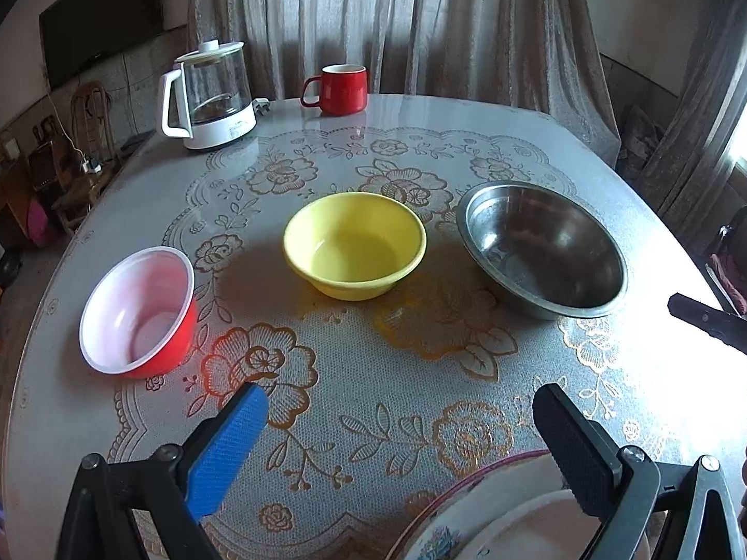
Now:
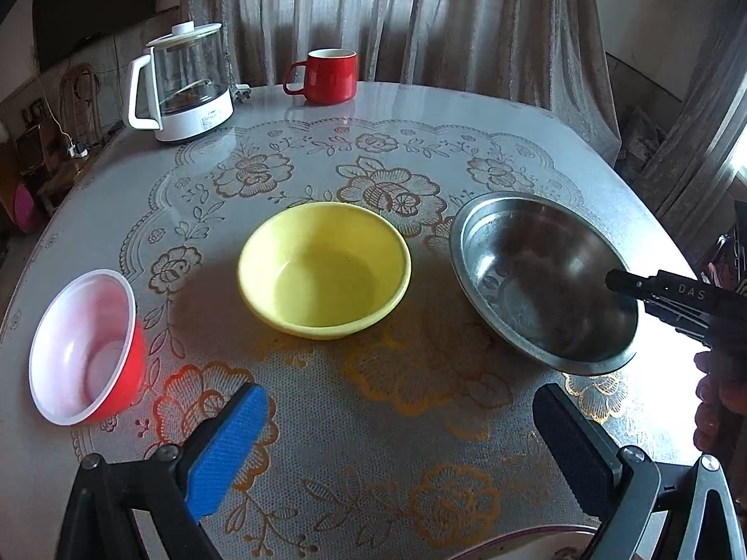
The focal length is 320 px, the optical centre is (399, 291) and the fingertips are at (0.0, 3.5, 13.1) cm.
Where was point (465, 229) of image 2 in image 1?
[469, 209]
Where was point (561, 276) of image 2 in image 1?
[554, 250]
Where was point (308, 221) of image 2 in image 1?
[337, 207]
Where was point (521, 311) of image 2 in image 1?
[521, 278]
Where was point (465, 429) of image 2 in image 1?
[478, 372]
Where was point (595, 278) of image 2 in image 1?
[584, 249]
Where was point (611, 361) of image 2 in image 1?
[599, 308]
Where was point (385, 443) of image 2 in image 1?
[410, 383]
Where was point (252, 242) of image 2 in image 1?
[292, 222]
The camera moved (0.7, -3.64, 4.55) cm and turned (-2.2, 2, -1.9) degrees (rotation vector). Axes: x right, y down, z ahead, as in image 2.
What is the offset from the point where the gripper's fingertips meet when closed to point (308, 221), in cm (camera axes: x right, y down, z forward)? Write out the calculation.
Same point in image 1: (337, 207)
Lens distortion: small
Without the rotation = (337, 207) rotated by (2.2, -2, 1.9) degrees = (328, 191)
Disparity in y = 191 − 221 = -30 px
Pixels from centre = 191 − 291 = -100 px
Depth = (focal length × move down − pixels from centre × move ahead) / disparity = (320 × (-3.64) − (-100) × 4.55) / (-30) = (-1164.8 − (-455)) / (-30) = -709.8 / (-30) = 23.7 cm
Right of the camera ≈ -7.1 cm
Down from the camera ≈ -5.4 cm
From the fingertips = (right, down, depth) − fingertips = (-7.1, -5.4, 23.7) − (0.0, 3.5, 13.1) = (-7.1, -8.9, 10.6) cm
Between the fingers? no
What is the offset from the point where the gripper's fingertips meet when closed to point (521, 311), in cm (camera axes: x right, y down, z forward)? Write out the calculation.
Same point in image 1: (521, 278)
Lens distortion: small
Without the rotation = (521, 278) rotated by (2.2, -2, 1.9) degrees = (509, 270)
Disparity in y = 270 − 311 = -41 px
Pixels from centre = 270 − 291 = -21 px
Depth = (focal length × move down − pixels from centre × move ahead) / disparity = (320 × (-3.64) − (-21) × 4.55) / (-41) = (-1164.8 − (-95.55)) / (-41) = -1069.25 / (-41) = 26.1 cm
Right of the camera ≈ 10.6 cm
Down from the camera ≈ 1.7 cm
From the fingertips = (right, down, depth) − fingertips = (10.6, 1.7, 26.1) − (0.0, 3.5, 13.1) = (10.6, -1.8, 13.0) cm
Between the fingers? no
